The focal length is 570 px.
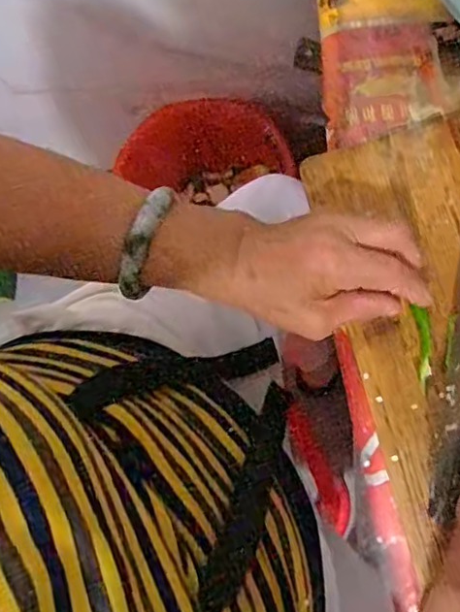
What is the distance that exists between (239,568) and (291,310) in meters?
0.146

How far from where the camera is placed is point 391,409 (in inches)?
14.71

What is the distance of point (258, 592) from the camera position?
356 millimetres

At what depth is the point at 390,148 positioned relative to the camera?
39.0cm

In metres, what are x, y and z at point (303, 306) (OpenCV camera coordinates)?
(0.046, -0.001, 0.341)

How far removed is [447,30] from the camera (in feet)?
1.348

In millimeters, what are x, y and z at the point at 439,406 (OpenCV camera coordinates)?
(140, 65, 367)

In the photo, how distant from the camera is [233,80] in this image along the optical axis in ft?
2.656

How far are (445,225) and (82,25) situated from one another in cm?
53.7

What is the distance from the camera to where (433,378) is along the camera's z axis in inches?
14.60

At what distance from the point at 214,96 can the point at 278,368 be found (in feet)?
1.591

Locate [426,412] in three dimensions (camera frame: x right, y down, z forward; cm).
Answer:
(13.1, 6.9, 36.8)

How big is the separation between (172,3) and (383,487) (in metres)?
0.548

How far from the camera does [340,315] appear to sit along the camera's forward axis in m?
0.348

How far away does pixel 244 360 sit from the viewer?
541 mm

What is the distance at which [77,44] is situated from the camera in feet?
2.439
